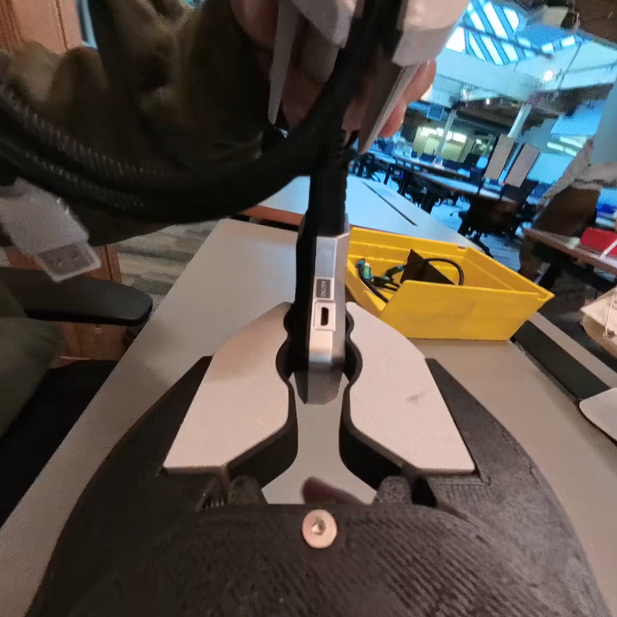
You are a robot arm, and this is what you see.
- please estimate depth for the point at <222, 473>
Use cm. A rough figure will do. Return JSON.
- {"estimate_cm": 6}
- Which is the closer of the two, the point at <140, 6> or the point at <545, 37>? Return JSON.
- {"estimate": "point at <140, 6>"}
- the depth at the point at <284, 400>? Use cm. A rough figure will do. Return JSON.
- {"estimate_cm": 8}
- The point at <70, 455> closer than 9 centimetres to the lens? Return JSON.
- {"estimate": false}
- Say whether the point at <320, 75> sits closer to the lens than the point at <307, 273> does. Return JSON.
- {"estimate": false}
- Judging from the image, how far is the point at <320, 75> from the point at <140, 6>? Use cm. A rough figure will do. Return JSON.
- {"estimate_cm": 13}
